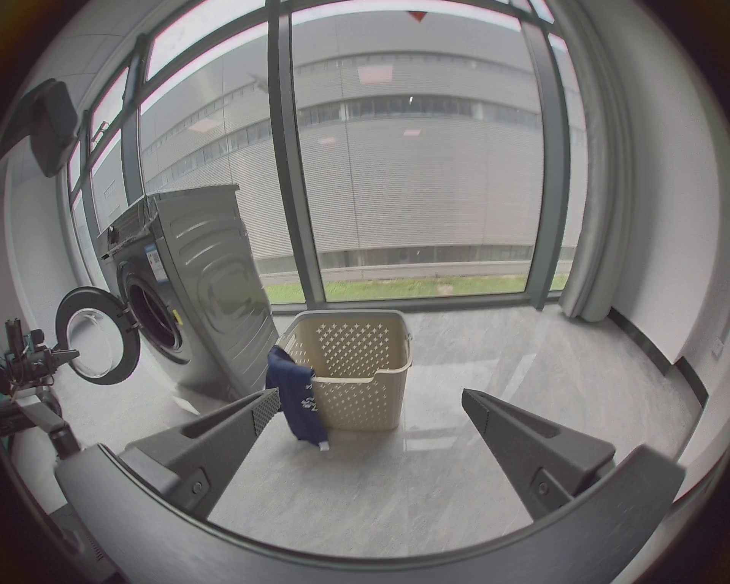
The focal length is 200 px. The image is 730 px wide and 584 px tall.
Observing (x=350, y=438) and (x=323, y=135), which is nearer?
(x=350, y=438)

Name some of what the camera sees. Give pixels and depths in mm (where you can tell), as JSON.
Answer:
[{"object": "basket", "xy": [357, 356], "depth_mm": 739}, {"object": "curtain", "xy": [600, 189]}]

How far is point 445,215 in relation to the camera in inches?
39.92

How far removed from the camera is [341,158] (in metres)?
0.904

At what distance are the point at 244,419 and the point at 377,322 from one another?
0.592m

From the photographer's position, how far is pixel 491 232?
1.032 m

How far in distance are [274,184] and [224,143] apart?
461 mm

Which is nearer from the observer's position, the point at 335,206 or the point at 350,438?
the point at 350,438

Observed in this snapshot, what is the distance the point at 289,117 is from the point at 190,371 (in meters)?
1.251

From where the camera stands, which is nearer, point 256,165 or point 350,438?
point 350,438

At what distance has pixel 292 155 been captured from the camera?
0.832m

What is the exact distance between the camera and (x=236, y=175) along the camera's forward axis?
93.5 cm

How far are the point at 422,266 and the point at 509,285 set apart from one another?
2.176ft

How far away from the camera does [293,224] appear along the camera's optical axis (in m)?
0.938

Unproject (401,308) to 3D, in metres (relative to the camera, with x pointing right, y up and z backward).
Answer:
(0.224, -0.105, -1.220)

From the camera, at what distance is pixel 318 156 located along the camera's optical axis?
2.951ft

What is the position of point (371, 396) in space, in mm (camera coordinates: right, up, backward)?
(15, -275, -477)

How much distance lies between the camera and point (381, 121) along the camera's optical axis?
31.62 inches
